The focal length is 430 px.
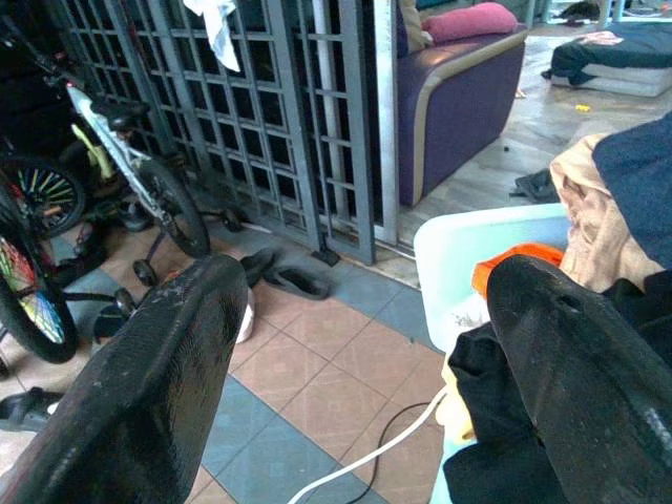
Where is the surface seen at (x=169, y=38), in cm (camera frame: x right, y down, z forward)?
(-52.8, -66.7, 130.7)

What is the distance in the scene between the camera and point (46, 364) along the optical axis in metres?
1.131

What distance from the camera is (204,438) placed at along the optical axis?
0.254ft

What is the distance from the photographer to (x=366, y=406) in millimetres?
941

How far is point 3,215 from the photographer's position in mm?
1043

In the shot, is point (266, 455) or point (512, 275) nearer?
point (512, 275)

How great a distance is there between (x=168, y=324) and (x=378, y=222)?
1.280 metres

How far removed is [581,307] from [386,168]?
1169 millimetres

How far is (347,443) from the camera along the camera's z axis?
88.7 centimetres

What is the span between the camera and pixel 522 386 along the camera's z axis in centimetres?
8.9

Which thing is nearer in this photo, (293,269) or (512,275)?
(512,275)

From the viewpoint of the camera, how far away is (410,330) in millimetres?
1090

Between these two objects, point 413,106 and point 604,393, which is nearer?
point 604,393

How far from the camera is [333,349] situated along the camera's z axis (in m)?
1.072

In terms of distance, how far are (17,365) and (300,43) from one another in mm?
1127

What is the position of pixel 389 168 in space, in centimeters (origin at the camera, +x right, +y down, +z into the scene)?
(14.0, -24.0, 120.9)

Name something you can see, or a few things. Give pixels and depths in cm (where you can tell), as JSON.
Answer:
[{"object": "black cloth", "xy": [494, 421], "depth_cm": 25.5}, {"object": "white cable", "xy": [393, 441]}]

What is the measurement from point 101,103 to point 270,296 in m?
0.833
